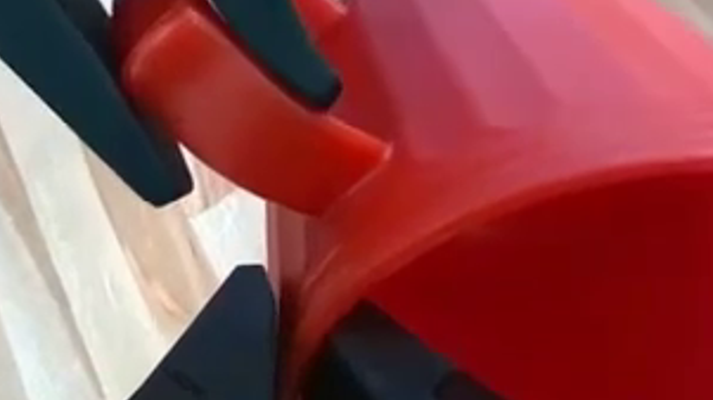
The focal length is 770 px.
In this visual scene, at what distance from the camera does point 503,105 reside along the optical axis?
98 mm

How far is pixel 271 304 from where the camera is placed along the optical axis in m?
0.093

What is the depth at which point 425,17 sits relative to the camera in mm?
119

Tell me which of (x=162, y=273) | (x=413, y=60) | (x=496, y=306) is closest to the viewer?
(x=413, y=60)

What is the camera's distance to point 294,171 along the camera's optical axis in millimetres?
98

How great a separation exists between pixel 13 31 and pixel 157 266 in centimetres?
34.8

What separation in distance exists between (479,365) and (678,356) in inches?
1.32

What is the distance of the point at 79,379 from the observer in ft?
1.351

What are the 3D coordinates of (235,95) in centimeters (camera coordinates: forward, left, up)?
(8.9, 1.4, 1.2)

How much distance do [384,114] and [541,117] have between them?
2.1cm

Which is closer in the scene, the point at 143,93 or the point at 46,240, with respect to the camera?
the point at 143,93

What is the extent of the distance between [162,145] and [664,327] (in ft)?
0.328

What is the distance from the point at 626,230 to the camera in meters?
0.152

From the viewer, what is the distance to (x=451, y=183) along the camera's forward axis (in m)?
0.091

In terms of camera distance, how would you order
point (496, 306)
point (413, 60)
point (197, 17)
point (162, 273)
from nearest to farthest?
point (197, 17), point (413, 60), point (496, 306), point (162, 273)

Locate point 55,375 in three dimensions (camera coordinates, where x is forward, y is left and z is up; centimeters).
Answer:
(41.6, 16.9, -9.9)

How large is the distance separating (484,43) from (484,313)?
0.206ft

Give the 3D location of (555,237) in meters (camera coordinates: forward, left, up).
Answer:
(0.156, -0.037, -0.007)

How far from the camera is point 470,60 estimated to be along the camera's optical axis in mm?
108

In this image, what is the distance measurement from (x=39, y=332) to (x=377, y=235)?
388 millimetres

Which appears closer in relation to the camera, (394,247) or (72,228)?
(394,247)

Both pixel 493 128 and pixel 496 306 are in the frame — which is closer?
pixel 493 128

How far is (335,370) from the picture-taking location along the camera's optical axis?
0.277 ft
